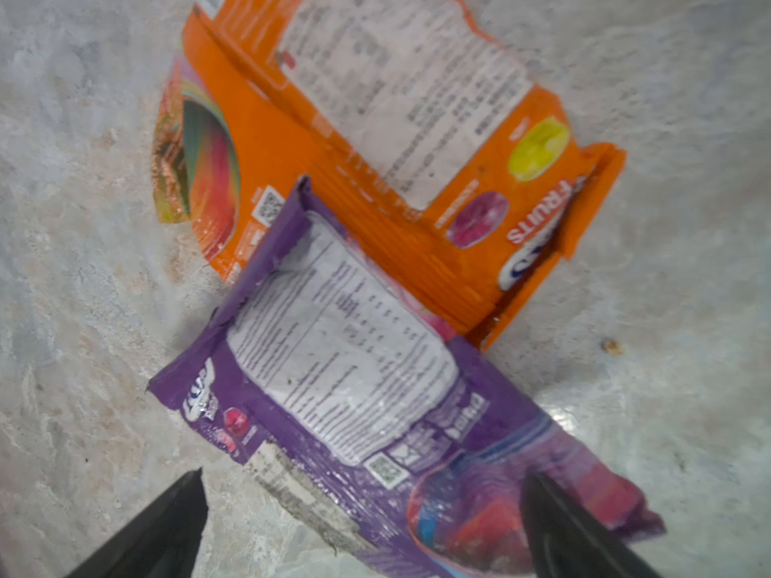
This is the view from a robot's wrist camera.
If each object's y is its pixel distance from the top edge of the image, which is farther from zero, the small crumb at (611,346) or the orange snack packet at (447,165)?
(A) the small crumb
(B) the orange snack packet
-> (A)
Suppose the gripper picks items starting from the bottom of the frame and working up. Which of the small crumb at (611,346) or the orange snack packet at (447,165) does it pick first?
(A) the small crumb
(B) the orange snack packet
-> (A)
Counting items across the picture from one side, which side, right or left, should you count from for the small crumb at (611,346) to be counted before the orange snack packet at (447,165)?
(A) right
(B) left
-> (A)
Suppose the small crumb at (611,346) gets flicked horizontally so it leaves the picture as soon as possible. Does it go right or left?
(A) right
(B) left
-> (A)
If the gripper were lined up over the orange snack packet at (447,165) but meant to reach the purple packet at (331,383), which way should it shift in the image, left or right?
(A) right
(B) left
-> (B)
